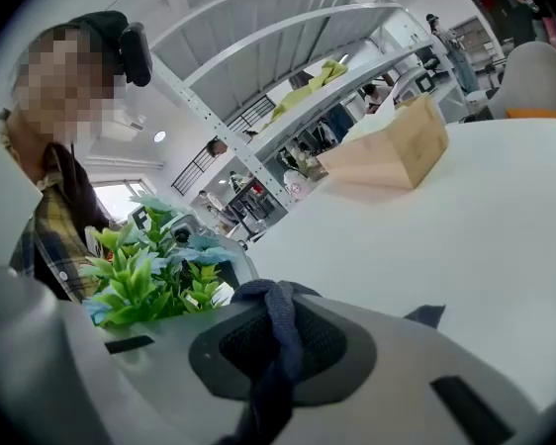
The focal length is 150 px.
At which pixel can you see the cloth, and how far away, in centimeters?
[276,314], 7.2 centimeters

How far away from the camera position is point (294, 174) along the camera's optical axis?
2.512 ft

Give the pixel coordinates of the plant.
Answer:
(149,275)

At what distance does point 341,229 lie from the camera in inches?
7.96

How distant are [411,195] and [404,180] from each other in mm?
21

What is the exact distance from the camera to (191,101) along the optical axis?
1.533ft

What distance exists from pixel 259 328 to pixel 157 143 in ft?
27.825

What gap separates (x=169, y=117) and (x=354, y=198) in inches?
319.10

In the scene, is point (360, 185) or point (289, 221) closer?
point (360, 185)

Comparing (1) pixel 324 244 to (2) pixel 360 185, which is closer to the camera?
(1) pixel 324 244

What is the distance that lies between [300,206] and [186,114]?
25.721 feet

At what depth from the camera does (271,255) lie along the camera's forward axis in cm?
32.1

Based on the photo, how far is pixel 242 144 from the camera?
54.1 cm

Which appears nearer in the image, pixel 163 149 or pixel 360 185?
pixel 360 185

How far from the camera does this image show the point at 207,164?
6400mm

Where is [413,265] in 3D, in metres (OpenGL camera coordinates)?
(0.108, -0.035, -0.092)

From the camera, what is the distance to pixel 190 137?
18.488 feet

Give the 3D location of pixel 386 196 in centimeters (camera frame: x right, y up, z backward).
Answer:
(14.8, 3.6, -17.4)

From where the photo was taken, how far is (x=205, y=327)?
6.1 cm
